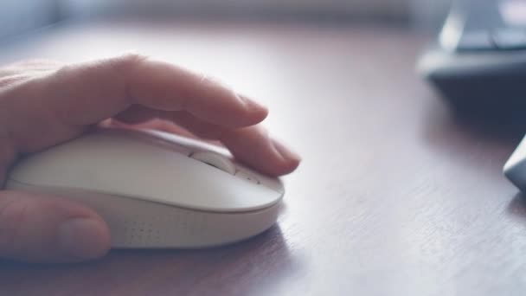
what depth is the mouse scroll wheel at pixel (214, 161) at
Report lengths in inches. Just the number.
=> 14.1
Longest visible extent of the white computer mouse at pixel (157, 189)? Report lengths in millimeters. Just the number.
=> 95
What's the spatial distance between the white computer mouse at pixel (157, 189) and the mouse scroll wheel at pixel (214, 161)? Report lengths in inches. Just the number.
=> 1.2
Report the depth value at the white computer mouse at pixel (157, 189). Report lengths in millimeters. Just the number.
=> 335
